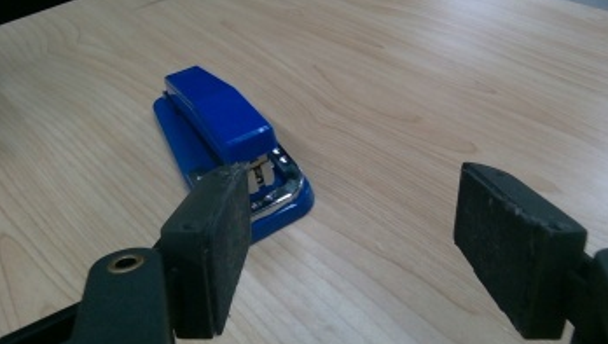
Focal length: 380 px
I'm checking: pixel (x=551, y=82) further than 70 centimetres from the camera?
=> No
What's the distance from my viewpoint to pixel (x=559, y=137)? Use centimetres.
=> 23.1 centimetres
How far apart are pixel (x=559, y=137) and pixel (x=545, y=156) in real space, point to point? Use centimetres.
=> 2.3 centimetres
